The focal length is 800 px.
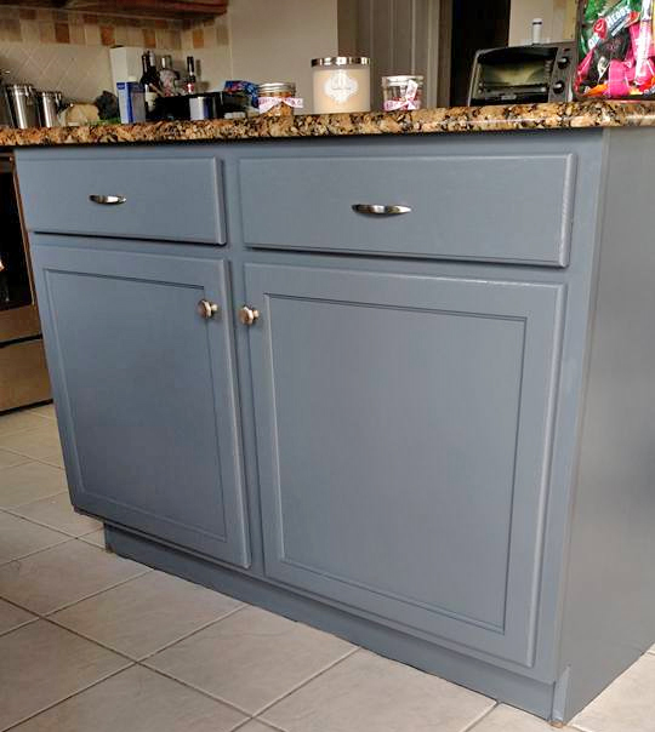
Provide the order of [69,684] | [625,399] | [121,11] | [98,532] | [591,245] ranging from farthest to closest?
[121,11]
[98,532]
[69,684]
[625,399]
[591,245]

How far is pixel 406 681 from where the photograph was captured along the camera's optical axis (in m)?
1.50

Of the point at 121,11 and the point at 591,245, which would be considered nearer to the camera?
the point at 591,245

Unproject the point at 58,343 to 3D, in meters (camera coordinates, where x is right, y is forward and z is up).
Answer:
(-0.63, 1.87, 0.05)

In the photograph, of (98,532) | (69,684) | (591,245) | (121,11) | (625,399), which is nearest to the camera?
(591,245)

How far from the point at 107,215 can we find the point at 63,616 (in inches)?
34.6

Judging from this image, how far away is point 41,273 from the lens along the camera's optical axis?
6.00ft

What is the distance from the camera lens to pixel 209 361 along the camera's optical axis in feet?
5.19

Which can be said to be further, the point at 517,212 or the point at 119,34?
the point at 119,34

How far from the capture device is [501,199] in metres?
1.15

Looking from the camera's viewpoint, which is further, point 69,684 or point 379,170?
point 69,684

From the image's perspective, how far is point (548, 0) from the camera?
2742 mm

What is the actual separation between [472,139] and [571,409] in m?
0.42

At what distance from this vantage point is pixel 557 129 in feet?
3.52

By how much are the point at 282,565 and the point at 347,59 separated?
1.00m

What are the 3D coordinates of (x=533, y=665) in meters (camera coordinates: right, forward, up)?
(0.34, 1.32, -0.50)

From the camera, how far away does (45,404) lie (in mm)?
3215

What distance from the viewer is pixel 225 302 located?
1.51 metres

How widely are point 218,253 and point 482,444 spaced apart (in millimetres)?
603

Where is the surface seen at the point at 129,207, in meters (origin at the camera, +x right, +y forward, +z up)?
(-0.40, 1.59, 0.32)

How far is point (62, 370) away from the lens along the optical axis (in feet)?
6.20

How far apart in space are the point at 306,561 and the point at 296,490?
0.15 m

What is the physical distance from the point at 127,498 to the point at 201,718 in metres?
0.60
